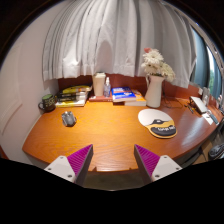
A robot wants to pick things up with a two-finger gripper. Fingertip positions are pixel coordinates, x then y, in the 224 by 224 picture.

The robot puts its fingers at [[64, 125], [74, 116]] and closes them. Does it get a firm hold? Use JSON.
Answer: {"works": true}

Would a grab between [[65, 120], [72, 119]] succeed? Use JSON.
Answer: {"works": false, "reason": "too_narrow"}

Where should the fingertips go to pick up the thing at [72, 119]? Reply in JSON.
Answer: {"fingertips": [[61, 121], [77, 119]]}

